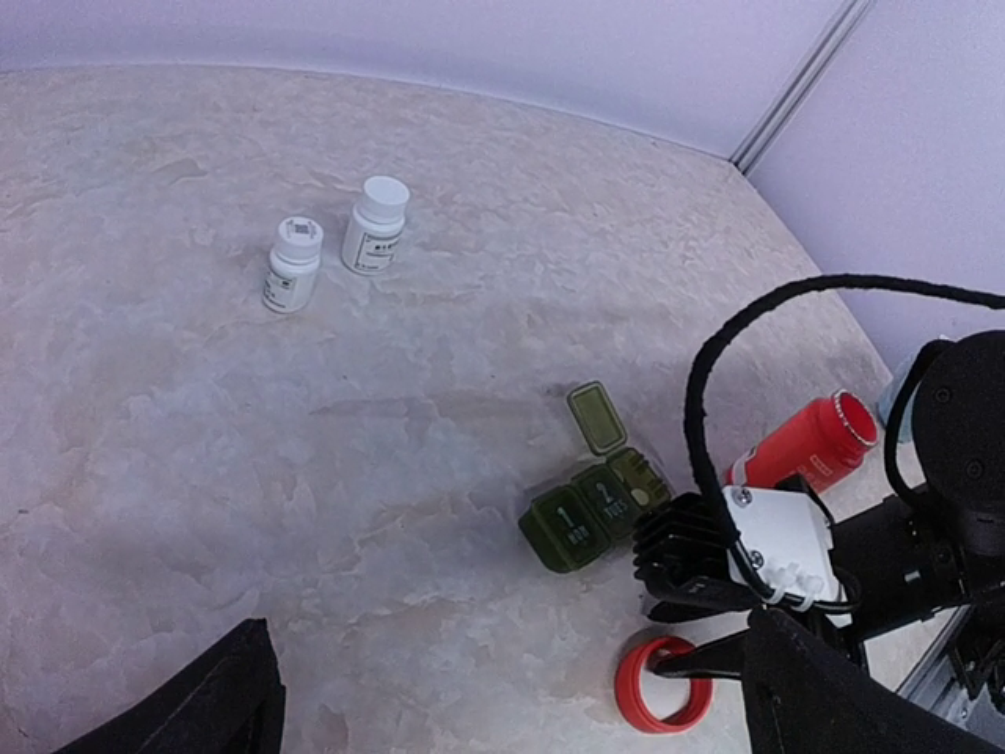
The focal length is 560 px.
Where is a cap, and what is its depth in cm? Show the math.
Position in the image: (385, 197)
Opposite edges: (362, 192), (406, 207)
Span in the image = √((406 − 362)² + (207 − 192)²) = 46 px
Physical span ≈ 2.7 cm
Distance = focal length × physical span ÷ span in the image = 560 × 2.7 ÷ 46 = 32.9 cm
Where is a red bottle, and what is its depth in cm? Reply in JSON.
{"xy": [825, 440], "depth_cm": 29.3}
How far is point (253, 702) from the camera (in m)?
0.082
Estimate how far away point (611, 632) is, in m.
0.265
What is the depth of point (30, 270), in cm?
24.4
